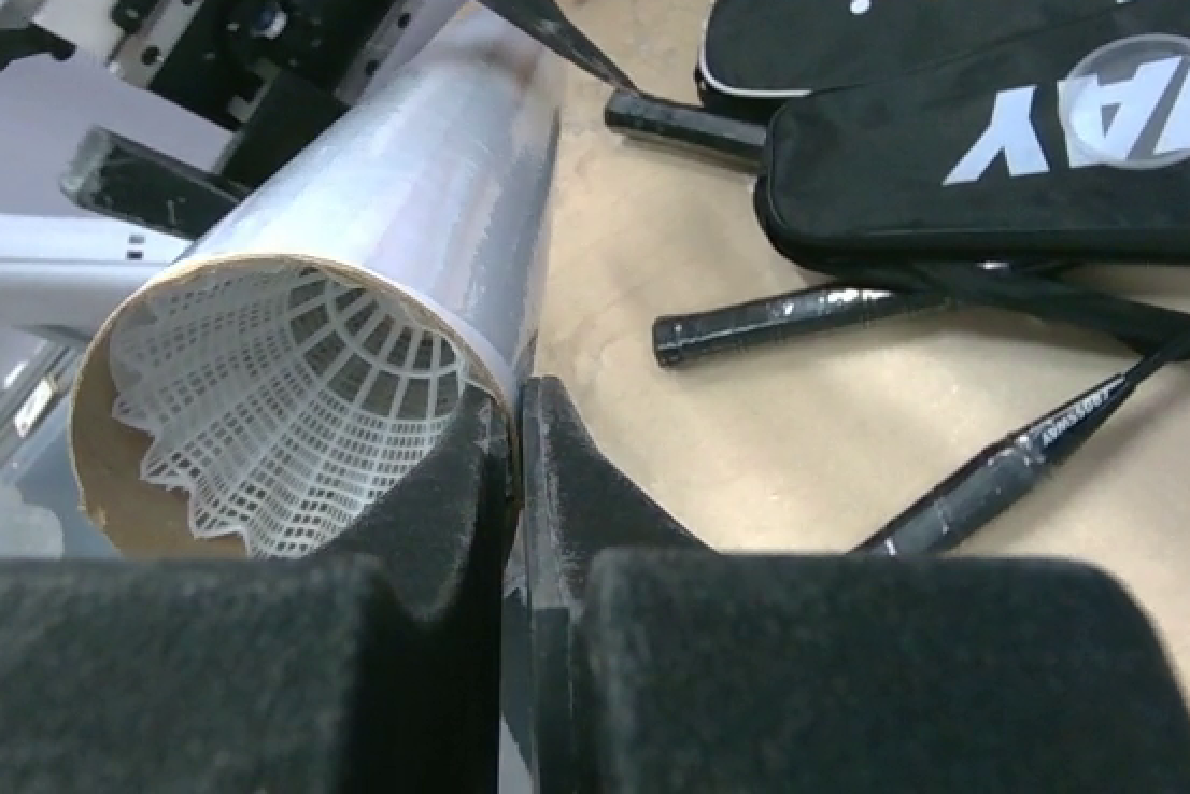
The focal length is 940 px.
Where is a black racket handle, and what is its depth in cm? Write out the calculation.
Pixel: (833, 308)
Edges: (652, 345), (924, 290)
Size in pixels = sqrt((924 - 652)**2 + (345 - 290)**2) = 278 px
Real size ~ 14.0 cm
Distance from the camera = focal length * real size / size in pixels = 940 * 14.0 / 278 = 47.3 cm
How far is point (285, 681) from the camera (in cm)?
3.1
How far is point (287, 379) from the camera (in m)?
0.17
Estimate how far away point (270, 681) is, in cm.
3.1
